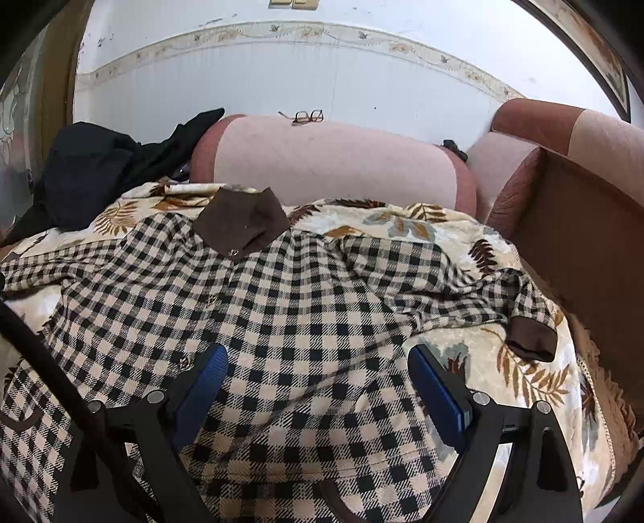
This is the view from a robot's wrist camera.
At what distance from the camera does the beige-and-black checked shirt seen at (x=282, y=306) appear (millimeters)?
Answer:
Estimated at 277 millimeters.
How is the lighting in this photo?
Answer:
Fairly bright and even indoor light
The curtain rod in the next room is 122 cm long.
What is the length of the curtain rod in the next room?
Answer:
122 cm
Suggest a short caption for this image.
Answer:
Checked shirt laid out on a sofa
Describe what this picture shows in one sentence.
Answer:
A black-and-white checked shirt with a brown collar lies spread out on a floral sheet over a sofa, with two dark gripper jaws with blue pads in the foreground.
